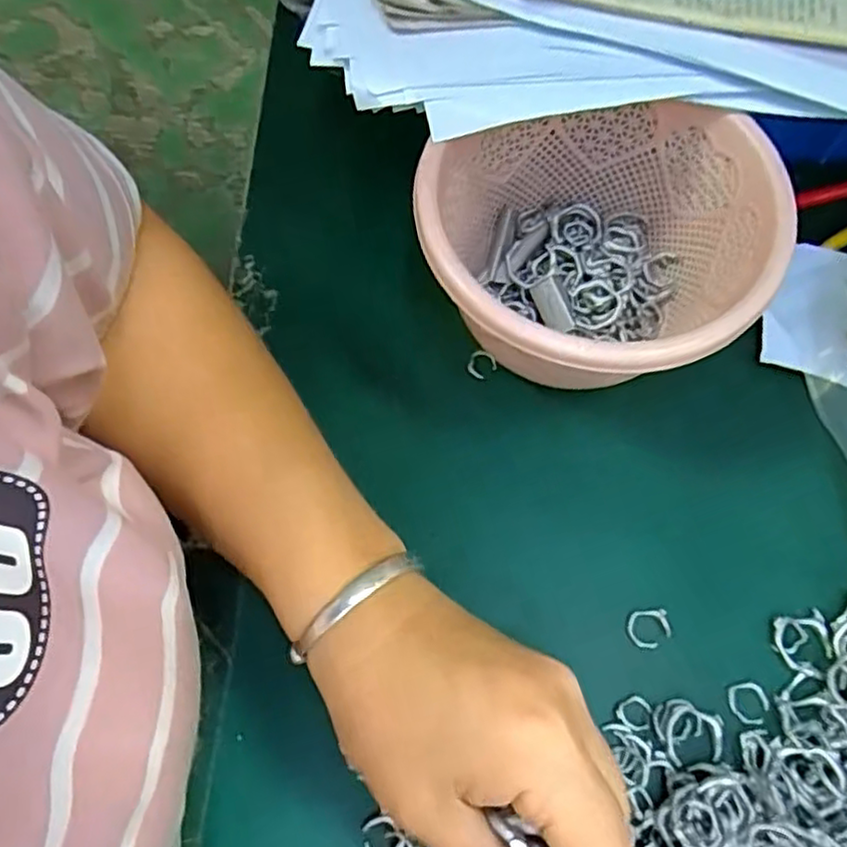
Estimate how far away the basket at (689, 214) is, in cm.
31.2
